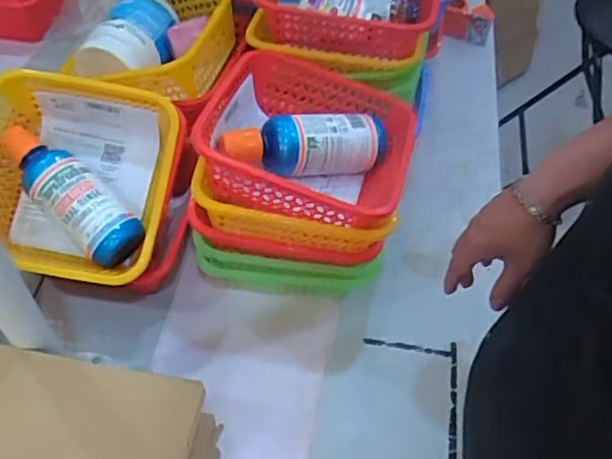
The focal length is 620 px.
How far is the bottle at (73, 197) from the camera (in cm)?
71.1
